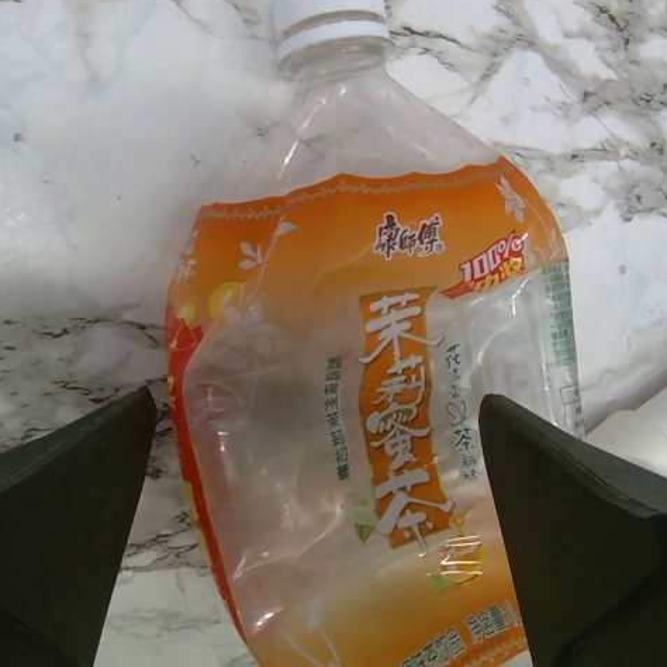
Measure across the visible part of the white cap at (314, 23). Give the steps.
Actual span: about 3.2 cm
Endpoints: (273, 29), (385, 15)
Apparent span = sqrt((385 - 273)^2 + (29 - 15)^2) = 113 px
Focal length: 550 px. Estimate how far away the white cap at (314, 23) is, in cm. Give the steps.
Distance from the camera = focal length * actual span / apparent span = 550 * 3.2 / 113 = 15.6 cm
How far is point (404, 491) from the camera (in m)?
0.15
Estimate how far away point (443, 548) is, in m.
0.15
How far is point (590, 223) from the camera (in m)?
0.22
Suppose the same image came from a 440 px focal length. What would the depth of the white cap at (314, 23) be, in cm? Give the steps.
Distance from the camera = focal length * actual span / apparent span = 440 * 3.2 / 113 = 12.5 cm
